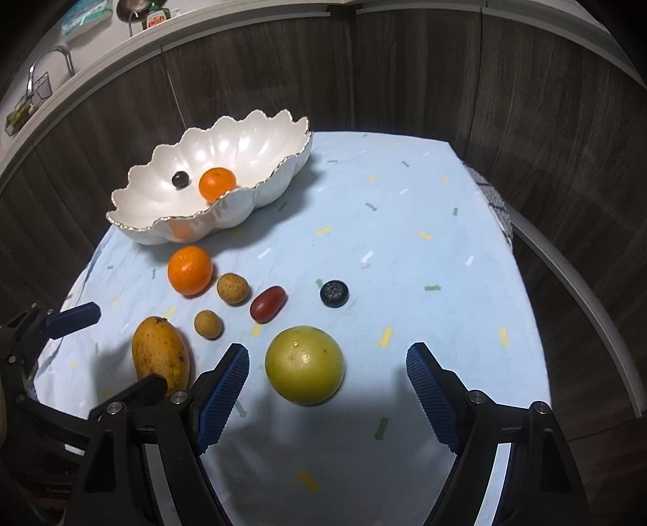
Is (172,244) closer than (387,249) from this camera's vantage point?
No

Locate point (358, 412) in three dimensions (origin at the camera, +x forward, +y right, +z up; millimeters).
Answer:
(140, 20, -84)

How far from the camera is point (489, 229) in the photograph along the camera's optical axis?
0.701 ft

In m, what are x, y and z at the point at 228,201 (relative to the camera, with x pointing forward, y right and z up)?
(0.188, -0.081, 0.065)

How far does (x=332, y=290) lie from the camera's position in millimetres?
186

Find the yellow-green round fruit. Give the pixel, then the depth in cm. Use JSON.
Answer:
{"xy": [304, 364], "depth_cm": 12.4}

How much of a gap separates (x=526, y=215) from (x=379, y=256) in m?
0.29

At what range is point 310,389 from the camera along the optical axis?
0.407 ft

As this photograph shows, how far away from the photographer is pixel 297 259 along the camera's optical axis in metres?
0.22

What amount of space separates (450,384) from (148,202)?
40.0cm

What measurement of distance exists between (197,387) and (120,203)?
312 millimetres

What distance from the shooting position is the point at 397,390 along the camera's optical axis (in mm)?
145

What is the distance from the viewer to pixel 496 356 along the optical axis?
0.472 feet

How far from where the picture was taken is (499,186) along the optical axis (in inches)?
12.43

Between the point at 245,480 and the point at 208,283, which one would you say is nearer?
the point at 245,480

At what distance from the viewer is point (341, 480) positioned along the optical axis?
0.373ft

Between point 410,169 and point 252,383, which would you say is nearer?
point 252,383

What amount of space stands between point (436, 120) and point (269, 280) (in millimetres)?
423
